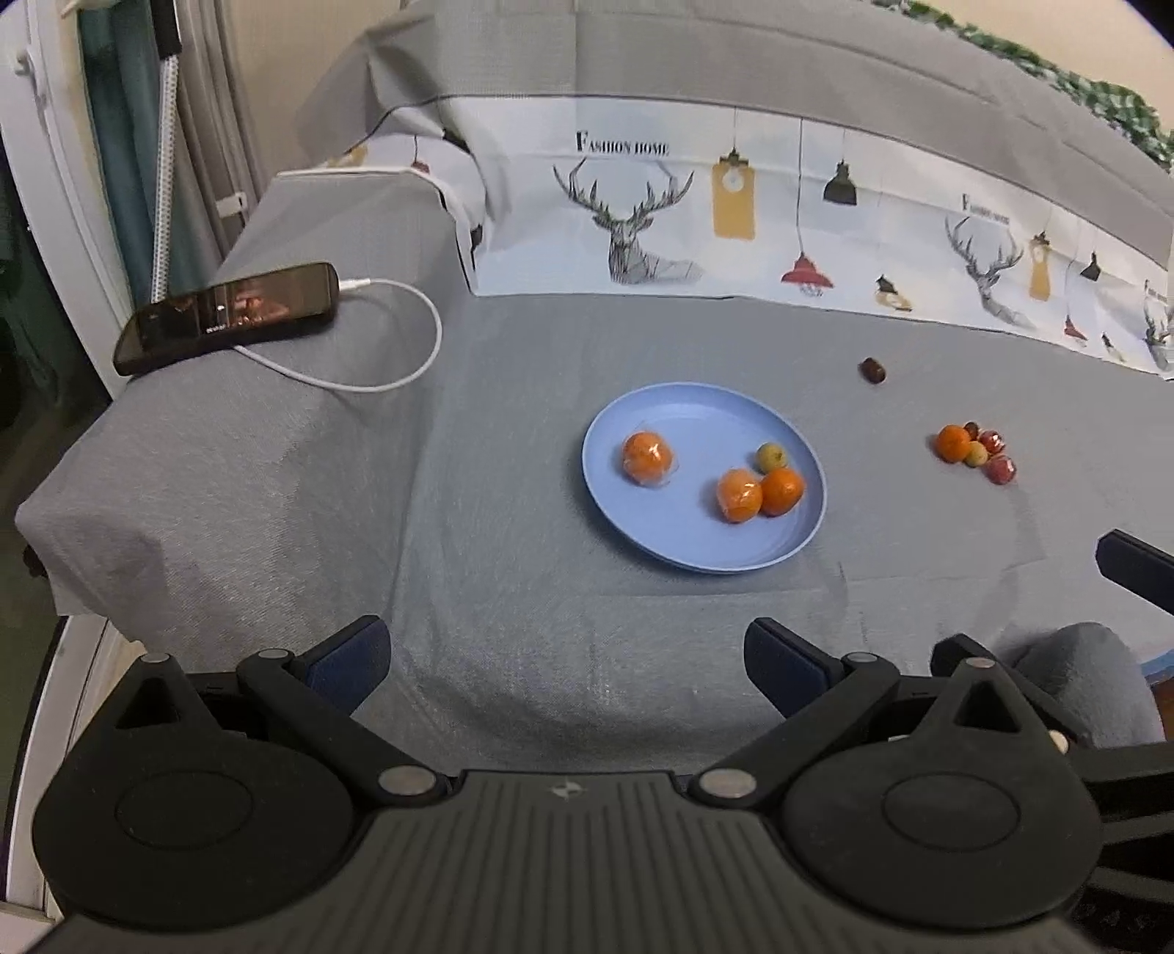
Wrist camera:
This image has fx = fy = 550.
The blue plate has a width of 198 millimetres.
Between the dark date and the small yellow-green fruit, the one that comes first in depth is the small yellow-green fruit.
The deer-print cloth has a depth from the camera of 656 millimetres.
